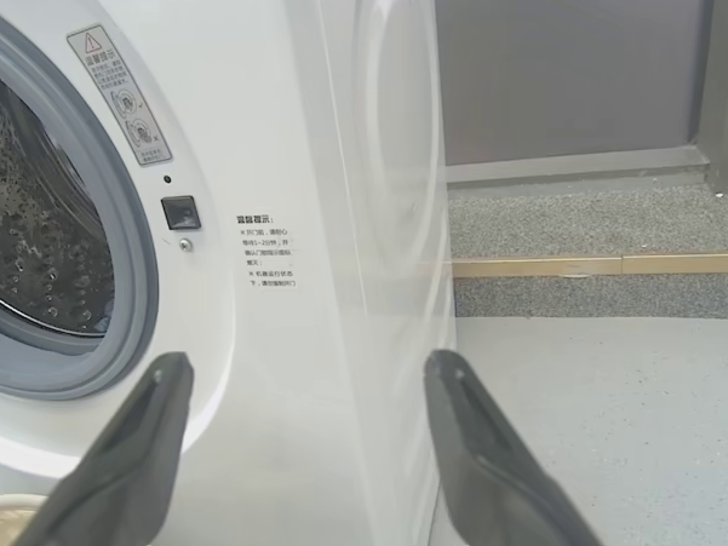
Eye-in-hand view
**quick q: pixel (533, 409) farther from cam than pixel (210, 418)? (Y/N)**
Y

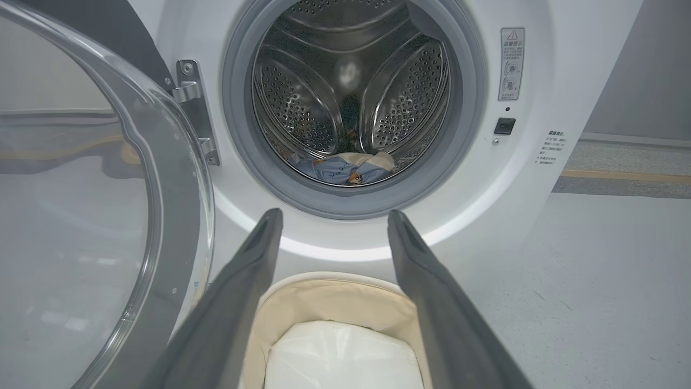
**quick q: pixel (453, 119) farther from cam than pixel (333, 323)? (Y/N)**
N

